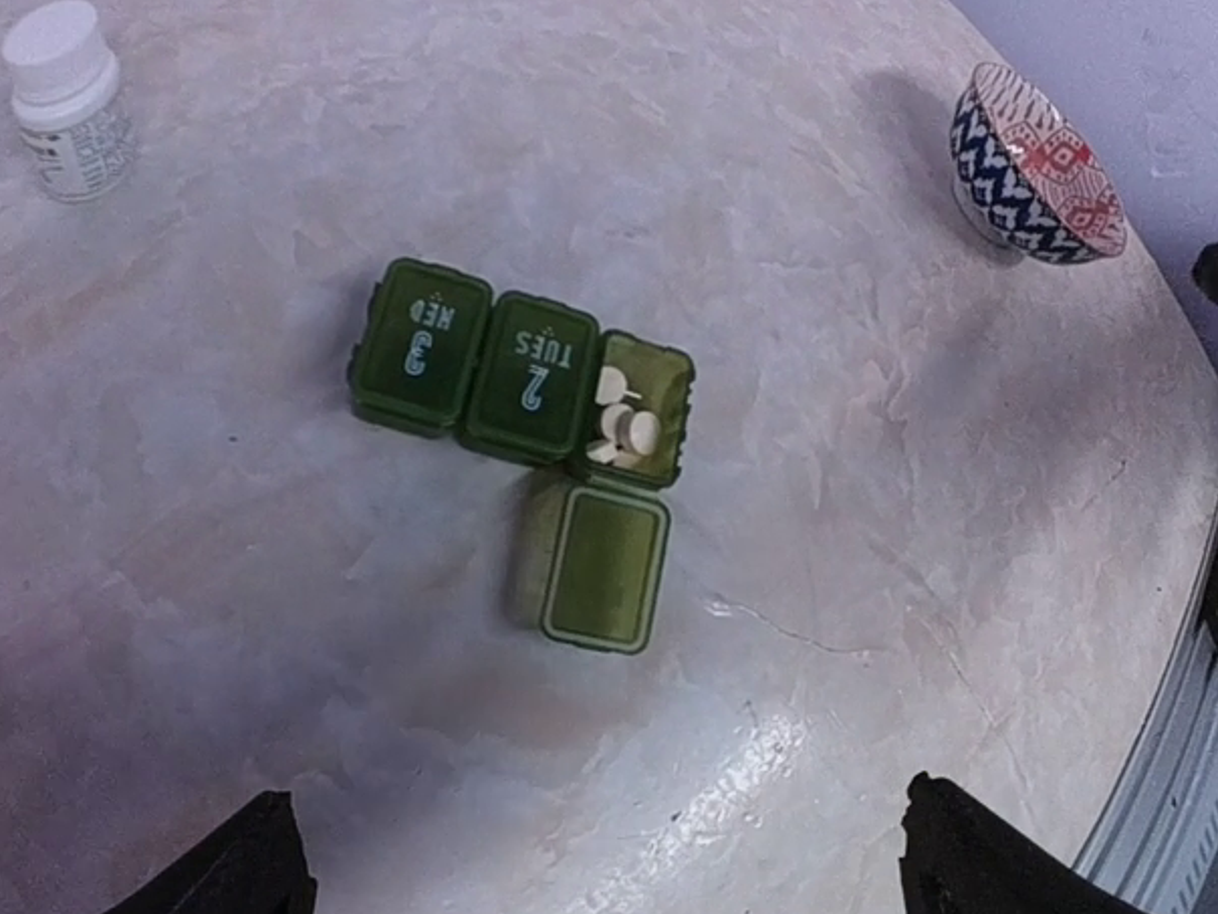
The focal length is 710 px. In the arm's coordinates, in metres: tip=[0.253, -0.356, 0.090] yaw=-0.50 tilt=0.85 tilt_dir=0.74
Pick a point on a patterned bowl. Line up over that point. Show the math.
Patterned bowl: pixel (1033, 188)
Spot straight below the gripper: (491, 786)
Offset right in the image: about 0.210 m
Offset up in the image: about 0.214 m
Image right, in the arm's axes = (cos(yaw), sin(yaw)) = (cos(-0.50), sin(-0.50)) = (0.878, -0.479)
Image up, in the arm's axes = (-sin(yaw), cos(yaw)) = (0.479, 0.878)
Move = offset right * image right + offset up * image up = 0.210 * (0.878, -0.479) + 0.214 * (0.479, 0.878) = (0.287, 0.087) m
Goal = tip + move = (0.253, -0.356) + (0.287, 0.087) = (0.540, -0.269) m
Length of the move = sqrt(0.287^2 + 0.087^2) = 0.300 m
Lined up to begin with (within 0.02 m)? 0.300 >= 0.02, so no
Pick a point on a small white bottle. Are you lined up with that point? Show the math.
Small white bottle: pixel (65, 71)
Spot straight below the gripper: (491, 786)
Offset right in the image: about -0.135 m
Offset up in the image: about 0.161 m
Image right, in the arm's axes = (cos(yaw), sin(yaw)) = (cos(-0.50), sin(-0.50)) = (0.878, -0.479)
Image up, in the arm's axes = (-sin(yaw), cos(yaw)) = (0.479, 0.878)
Move = offset right * image right + offset up * image up = -0.135 * (0.878, -0.479) + 0.161 * (0.479, 0.878) = (-0.041, 0.206) m
Goal = tip + move = (0.253, -0.356) + (-0.041, 0.206) = (0.212, -0.150) m
Length of the move = sqrt((-0.041)^2 + 0.206^2) = 0.210 m
Lined up (within 0.02 m)? 0.210 >= 0.02, so no
